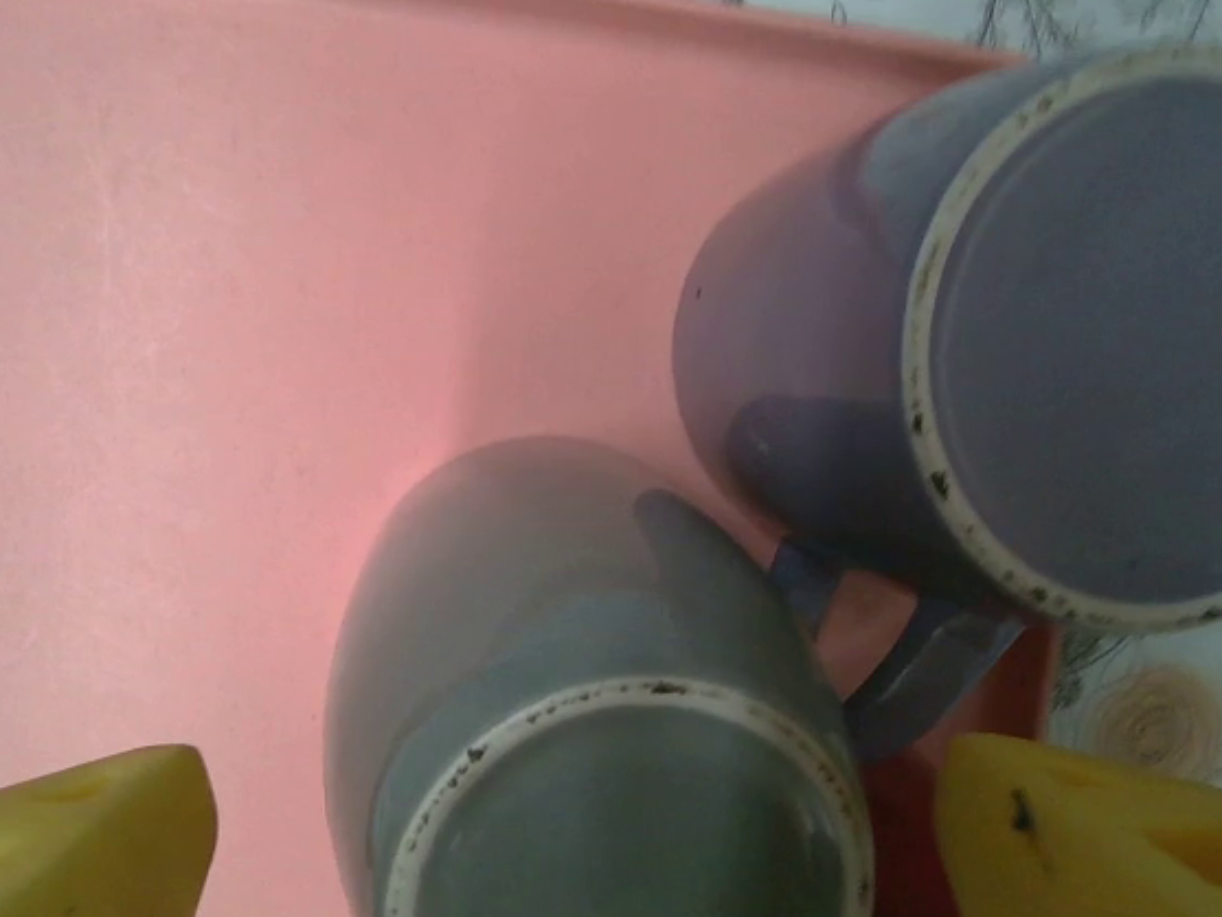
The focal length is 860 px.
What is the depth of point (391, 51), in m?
0.171
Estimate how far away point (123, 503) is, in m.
0.174
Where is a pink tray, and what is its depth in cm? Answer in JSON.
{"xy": [253, 224], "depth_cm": 17.2}
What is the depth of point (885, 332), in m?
0.103
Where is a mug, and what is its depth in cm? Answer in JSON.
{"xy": [968, 336], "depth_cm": 10.2}
